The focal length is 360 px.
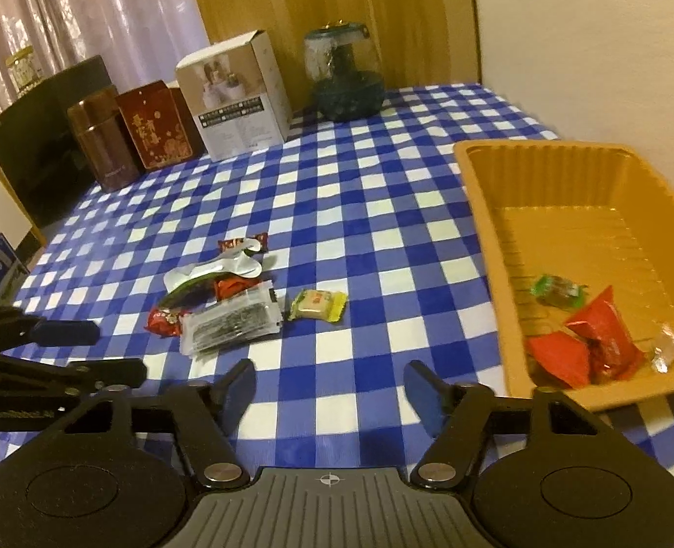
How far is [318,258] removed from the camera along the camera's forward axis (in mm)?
345

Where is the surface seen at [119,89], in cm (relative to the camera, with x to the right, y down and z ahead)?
(-97.2, -83.8, 128.0)

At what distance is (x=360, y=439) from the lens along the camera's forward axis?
0.696ft

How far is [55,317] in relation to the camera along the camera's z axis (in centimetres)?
36.4

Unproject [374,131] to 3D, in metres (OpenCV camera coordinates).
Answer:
(0.059, -0.221, 0.536)

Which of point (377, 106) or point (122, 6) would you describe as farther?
point (122, 6)

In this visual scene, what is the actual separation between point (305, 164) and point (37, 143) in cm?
77.5

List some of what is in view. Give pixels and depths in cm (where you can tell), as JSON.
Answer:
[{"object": "glass jar", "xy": [347, 72]}, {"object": "blue-checked tablecloth", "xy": [355, 195], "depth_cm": 41.1}]

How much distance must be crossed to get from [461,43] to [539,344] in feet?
2.13

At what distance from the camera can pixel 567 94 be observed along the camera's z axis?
0.39 m

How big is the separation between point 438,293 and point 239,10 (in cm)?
59.8

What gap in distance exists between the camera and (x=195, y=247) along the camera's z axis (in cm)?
41.0

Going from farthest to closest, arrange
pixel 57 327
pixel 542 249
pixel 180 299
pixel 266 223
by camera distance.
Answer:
pixel 266 223 > pixel 180 299 > pixel 542 249 > pixel 57 327

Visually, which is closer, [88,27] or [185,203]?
[185,203]

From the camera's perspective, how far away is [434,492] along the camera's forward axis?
5.3 cm

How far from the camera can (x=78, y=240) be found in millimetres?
497

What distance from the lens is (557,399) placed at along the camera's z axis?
76 millimetres

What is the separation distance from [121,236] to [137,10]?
4.245 feet
